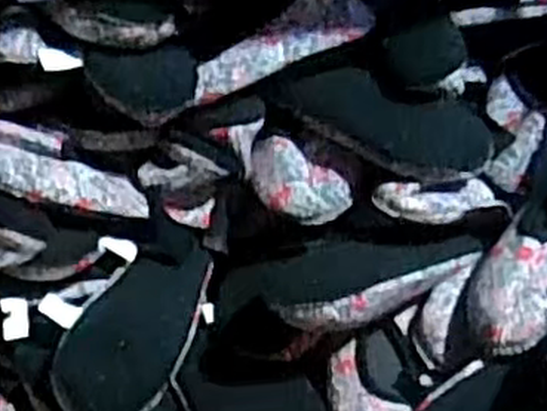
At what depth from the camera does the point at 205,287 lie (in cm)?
85.4

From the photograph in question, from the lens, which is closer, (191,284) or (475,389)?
(475,389)

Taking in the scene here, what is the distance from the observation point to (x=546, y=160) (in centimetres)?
76.4

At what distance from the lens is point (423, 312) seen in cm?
75.4

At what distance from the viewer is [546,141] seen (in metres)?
0.77

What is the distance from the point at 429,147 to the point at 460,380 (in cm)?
20.6

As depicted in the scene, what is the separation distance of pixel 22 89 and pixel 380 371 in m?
0.39

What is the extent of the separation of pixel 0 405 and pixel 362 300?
0.34 m

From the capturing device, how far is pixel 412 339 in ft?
2.47

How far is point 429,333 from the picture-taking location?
0.74 m

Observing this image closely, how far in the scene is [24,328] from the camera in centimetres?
77.5

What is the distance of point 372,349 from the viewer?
756mm

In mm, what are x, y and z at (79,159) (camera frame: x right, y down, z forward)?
(-165, -39, 787)

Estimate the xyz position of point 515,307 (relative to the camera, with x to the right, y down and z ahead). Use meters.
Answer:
(0.183, 0.077, 0.687)

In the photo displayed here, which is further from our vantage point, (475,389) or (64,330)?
(64,330)

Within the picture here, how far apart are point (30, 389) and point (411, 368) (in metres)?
0.33

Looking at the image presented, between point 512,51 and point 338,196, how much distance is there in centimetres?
26.2

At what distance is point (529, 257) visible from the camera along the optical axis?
27.46 inches

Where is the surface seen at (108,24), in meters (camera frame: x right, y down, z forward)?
(-0.134, -0.148, 0.759)

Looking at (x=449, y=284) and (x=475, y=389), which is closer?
(x=475, y=389)

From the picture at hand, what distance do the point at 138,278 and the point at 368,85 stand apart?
0.27m
